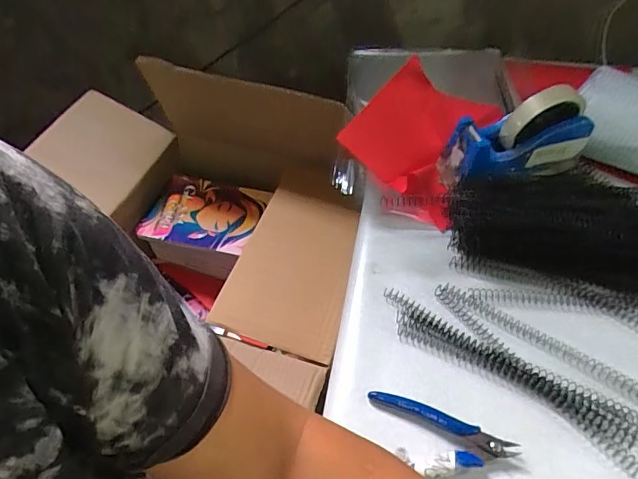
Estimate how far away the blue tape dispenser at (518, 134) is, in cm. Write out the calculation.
Edges: (436, 171), (589, 117)
Real size ≈ 18.5 cm
Size in pixels = √((589 − 436)² + (171 − 117)²) = 162 px
Focal length ≈ 430 px
Distance from the camera = focal length × real size ÷ size in pixels = 430 × 18.5 ÷ 162 = 49.1 cm
